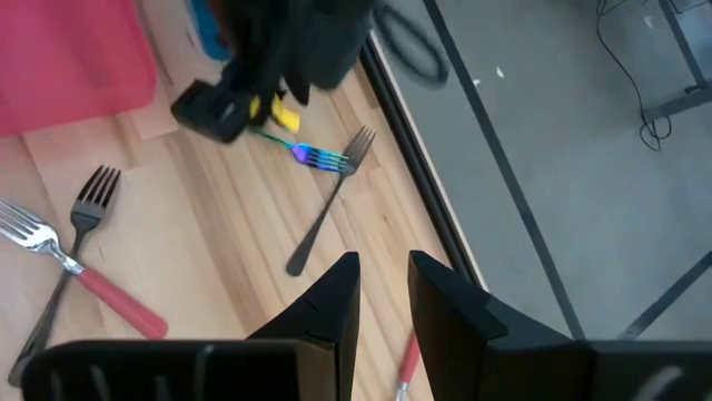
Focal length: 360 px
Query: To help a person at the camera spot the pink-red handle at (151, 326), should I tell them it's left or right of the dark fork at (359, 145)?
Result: left
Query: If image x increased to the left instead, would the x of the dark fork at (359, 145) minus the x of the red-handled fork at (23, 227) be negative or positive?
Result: negative
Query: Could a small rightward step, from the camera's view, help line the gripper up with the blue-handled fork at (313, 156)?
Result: no
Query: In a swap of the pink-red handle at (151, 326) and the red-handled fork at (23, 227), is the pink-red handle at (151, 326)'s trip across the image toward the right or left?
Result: left
